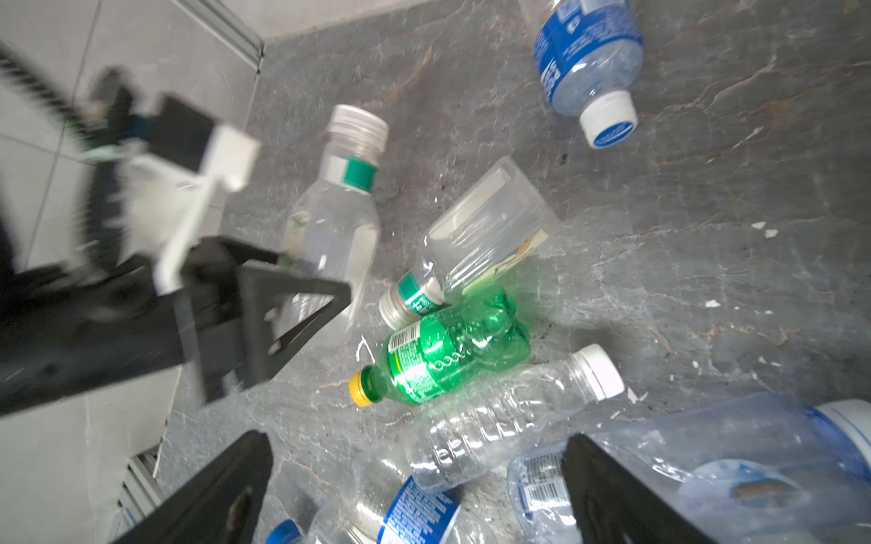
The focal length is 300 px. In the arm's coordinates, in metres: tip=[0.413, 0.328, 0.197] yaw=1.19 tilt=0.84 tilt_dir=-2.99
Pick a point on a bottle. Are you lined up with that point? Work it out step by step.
Bottle: pixel (500, 221)
Spot straight below the gripper: (514, 389)
Gap right in the picture ≈ 0.005 m (as if seen from straight overhead; perspective puts the point's pixel left of the landing spot)
Gap up in the picture ≈ 0.109 m
Picture right, in the arm's axes = (cos(yaw), sin(yaw)) = (cos(1.19), sin(1.19)) = (0.372, 0.928)
Picture up, in the arm's axes = (-sin(yaw), cos(yaw)) = (-0.928, 0.372)
Move = gap right * picture right + gap up * picture up = 0.005 * (0.372, 0.928) + 0.109 * (-0.928, 0.372) = (-0.099, 0.045) m
Target = tip + move = (0.413, 0.328) + (-0.099, 0.045) = (0.314, 0.373) m
Distance to move = sqrt((-0.099)^2 + 0.045^2) = 0.109 m
Lined up (within 0.02 m)? 0.109 >= 0.02, so no
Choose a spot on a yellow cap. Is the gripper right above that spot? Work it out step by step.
Yellow cap: pixel (355, 386)
Spot straight below the gripper: (514, 389)
Gap right in the picture ≈ -0.138 m
Gap up in the picture ≈ -0.003 m
Picture right, in the arm's axes = (cos(yaw), sin(yaw)) = (cos(1.19), sin(1.19)) = (0.372, 0.928)
Picture up, in the arm's axes = (-sin(yaw), cos(yaw)) = (-0.928, 0.372)
Move = gap right * picture right + gap up * picture up = -0.138 * (0.372, 0.928) + (-0.003) * (-0.928, 0.372) = (-0.049, -0.129) m
Target = tip + move = (0.413, 0.328) + (-0.049, -0.129) = (0.364, 0.199) m
Distance to move = sqrt((-0.049)^2 + (-0.129)^2) = 0.138 m
Lined up (within 0.02 m)? 0.138 >= 0.02, so no
